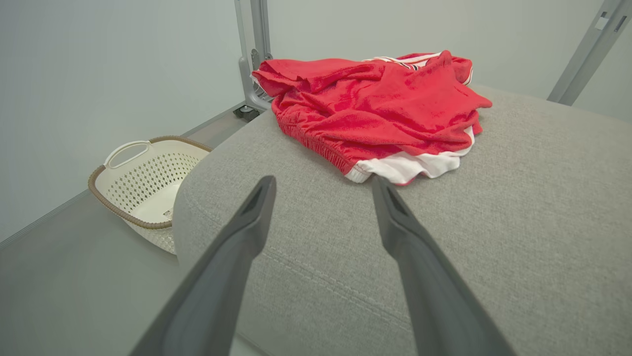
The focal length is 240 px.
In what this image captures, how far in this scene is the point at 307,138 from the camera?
0.817 feet

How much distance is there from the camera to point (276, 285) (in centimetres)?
20.8

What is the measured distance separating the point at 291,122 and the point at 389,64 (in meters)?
0.144

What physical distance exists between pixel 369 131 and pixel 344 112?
0.105 feet

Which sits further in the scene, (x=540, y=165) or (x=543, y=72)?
(x=543, y=72)

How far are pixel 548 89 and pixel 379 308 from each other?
82.7cm

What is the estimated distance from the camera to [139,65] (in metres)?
0.597

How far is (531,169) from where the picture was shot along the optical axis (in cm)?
24.9

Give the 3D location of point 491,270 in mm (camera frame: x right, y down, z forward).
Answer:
(137, 78, 182)

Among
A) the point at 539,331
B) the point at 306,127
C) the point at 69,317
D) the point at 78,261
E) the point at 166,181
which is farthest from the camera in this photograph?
the point at 166,181

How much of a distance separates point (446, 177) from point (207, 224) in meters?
0.241

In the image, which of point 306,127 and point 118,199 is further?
point 118,199

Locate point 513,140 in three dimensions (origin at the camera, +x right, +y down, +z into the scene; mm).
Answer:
(243, -36, 289)

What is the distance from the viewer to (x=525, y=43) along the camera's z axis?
2.014ft

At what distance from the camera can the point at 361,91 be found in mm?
297

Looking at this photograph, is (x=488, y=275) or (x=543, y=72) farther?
(x=543, y=72)

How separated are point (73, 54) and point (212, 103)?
1.297 feet

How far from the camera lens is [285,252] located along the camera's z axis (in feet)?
0.668

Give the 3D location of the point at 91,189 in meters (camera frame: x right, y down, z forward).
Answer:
(-0.476, 0.042, 0.500)

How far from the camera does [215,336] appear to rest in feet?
0.188

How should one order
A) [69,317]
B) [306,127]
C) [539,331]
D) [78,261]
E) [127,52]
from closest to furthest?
1. [539,331]
2. [306,127]
3. [69,317]
4. [78,261]
5. [127,52]

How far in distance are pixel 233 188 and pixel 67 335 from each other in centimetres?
44.3

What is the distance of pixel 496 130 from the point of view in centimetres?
30.4
